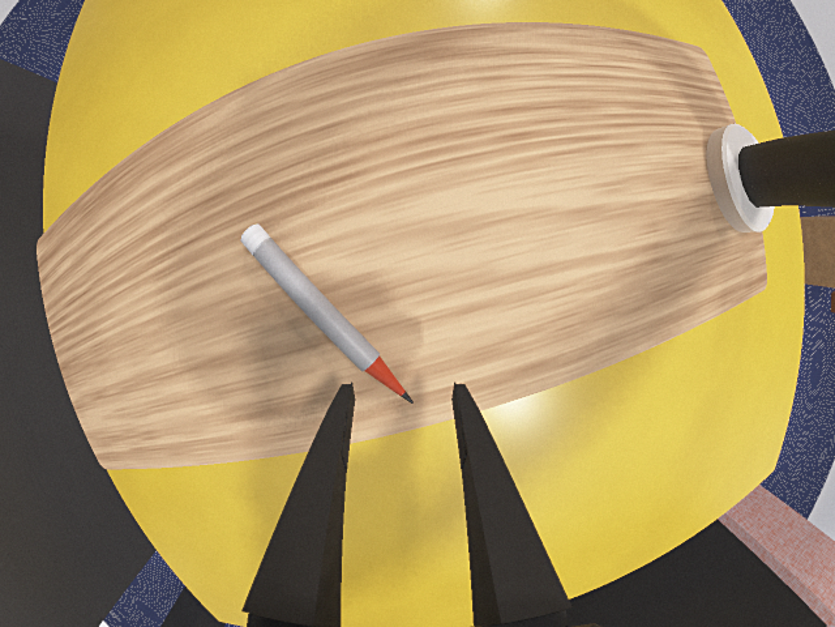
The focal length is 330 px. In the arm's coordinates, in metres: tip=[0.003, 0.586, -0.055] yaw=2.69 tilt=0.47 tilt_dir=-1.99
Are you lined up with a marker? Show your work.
Marker: pixel (318, 308)
Where the gripper would land: (404, 362)
Error right in the picture: about -0.043 m
Error up in the picture: about 0.030 m
Picture right, in the arm's axes = (cos(yaw), sin(yaw)) = (cos(2.69), sin(2.69)) = (-0.900, 0.436)
Picture up, in the arm's axes = (-sin(yaw), cos(yaw)) = (-0.436, -0.900)
Move = error right * picture right + error up * picture up = -0.043 * (-0.900, 0.436) + 0.030 * (-0.436, -0.900) = (0.026, -0.046) m
Goal = tip + move = (0.003, 0.586) + (0.026, -0.046) = (0.029, 0.540) m
Distance to move = sqrt(0.026^2 + (-0.046)^2) = 0.053 m
Lined up (within 0.02 m)? 0.053 >= 0.02, so no
